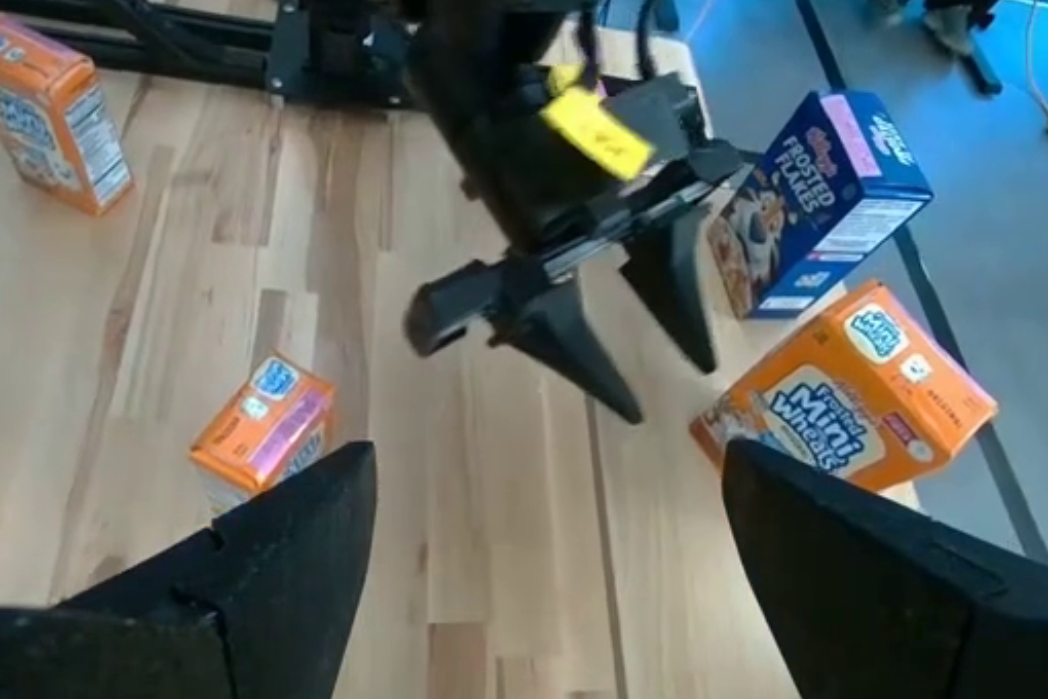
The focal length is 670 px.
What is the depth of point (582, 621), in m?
0.457
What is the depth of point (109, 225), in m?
0.519
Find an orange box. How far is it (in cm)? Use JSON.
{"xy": [855, 399], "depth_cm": 27.9}
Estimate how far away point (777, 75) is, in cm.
238.5
